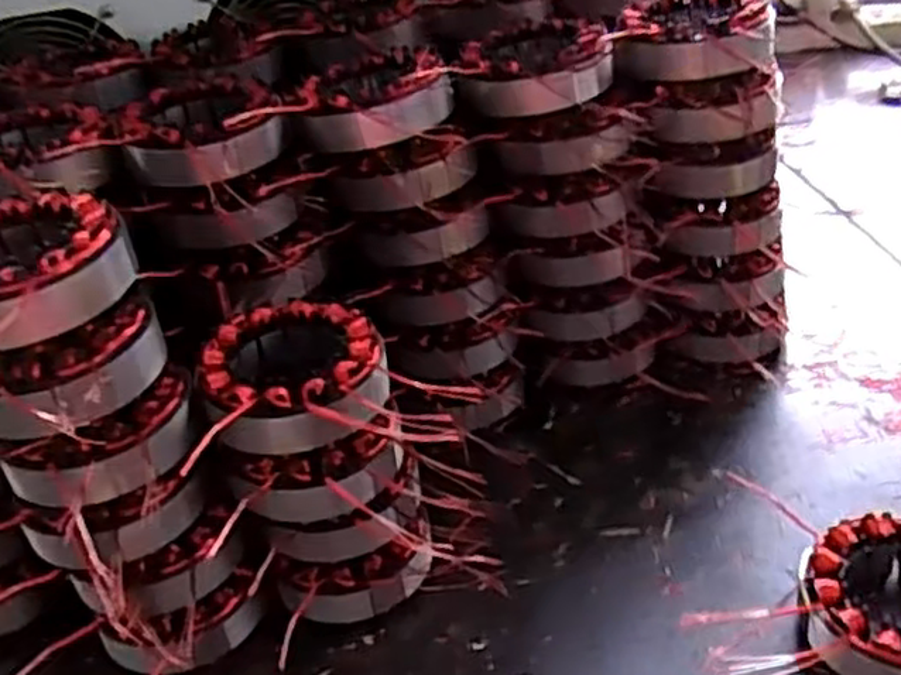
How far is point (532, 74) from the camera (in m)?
0.513
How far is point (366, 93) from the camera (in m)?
0.497
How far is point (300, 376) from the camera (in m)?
0.420
